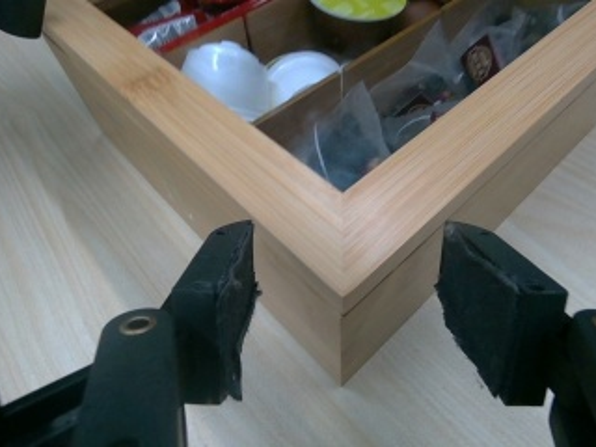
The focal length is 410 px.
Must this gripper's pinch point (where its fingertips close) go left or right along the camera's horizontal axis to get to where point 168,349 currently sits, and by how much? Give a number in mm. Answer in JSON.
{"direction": "left", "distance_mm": 32}

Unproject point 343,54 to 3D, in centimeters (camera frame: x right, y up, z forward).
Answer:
(2.6, 9.4, 22.5)

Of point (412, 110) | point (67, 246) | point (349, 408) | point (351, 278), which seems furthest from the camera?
point (67, 246)

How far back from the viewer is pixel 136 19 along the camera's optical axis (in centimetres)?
22.7

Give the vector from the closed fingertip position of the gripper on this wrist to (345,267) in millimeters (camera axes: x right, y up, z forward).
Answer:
(0, -3, -8)

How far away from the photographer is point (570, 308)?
179 millimetres

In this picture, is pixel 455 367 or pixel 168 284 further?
pixel 168 284

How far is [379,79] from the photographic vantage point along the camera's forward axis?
7.48 inches

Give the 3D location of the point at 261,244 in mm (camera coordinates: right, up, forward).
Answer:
(-10, -6, 118)

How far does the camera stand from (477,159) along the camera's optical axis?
0.122 metres

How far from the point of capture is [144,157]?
202mm

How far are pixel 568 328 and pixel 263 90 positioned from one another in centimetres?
16.0

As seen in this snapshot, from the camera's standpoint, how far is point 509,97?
13.8 centimetres

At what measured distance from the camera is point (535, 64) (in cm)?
14.8

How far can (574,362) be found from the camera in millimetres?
61

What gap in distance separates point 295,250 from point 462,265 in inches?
1.68

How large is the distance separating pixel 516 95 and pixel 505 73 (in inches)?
0.52

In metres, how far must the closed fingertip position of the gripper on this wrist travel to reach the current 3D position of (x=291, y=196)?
0.023

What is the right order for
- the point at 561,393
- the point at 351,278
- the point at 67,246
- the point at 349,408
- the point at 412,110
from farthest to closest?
1. the point at 67,246
2. the point at 412,110
3. the point at 349,408
4. the point at 351,278
5. the point at 561,393

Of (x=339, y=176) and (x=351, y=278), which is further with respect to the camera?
(x=339, y=176)

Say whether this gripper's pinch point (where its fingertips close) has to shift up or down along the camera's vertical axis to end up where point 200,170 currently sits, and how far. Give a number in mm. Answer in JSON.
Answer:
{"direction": "up", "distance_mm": 26}

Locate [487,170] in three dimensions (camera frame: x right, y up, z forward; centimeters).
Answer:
(5.8, 1.6, 12.2)

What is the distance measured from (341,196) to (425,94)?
10.4cm

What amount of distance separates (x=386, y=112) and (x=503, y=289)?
0.148 m

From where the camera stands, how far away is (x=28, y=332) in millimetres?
197

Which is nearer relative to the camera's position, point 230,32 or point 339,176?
point 339,176

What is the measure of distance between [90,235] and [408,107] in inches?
7.27
